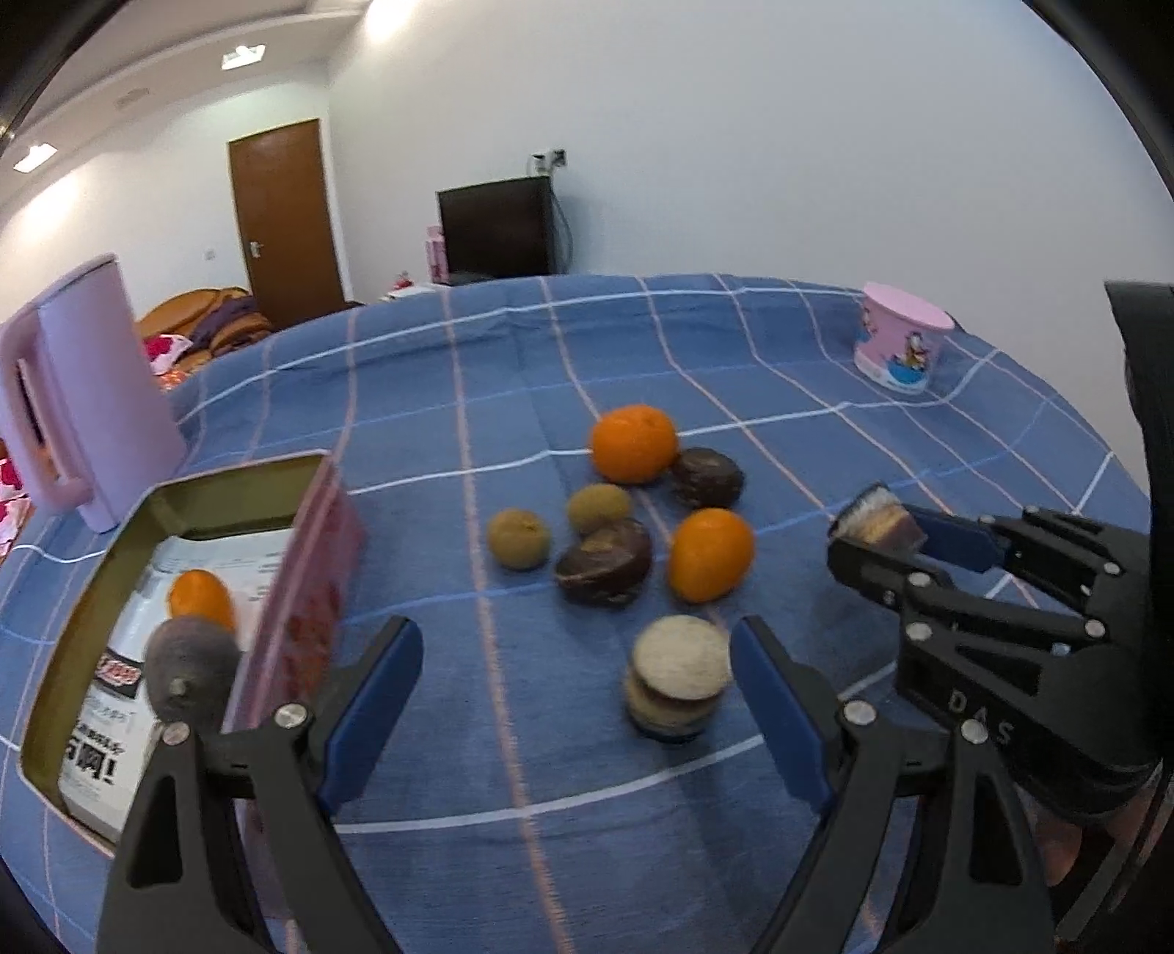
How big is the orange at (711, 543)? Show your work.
True span: about 3.7 cm
Opposite edges: (711, 508), (711, 599)
Apparent span = 599 - 508 = 91 px
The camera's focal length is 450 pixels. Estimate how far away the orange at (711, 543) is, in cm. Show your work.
Depth = focal length * true span / apparent span = 450 * 3.7 / 91 = 18.3 cm
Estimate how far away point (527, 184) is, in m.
1.299
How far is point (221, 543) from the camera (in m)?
0.207
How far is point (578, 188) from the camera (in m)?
1.341
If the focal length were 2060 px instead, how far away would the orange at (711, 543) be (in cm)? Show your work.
Depth = focal length * true span / apparent span = 2060 * 3.7 / 91 = 83.8 cm
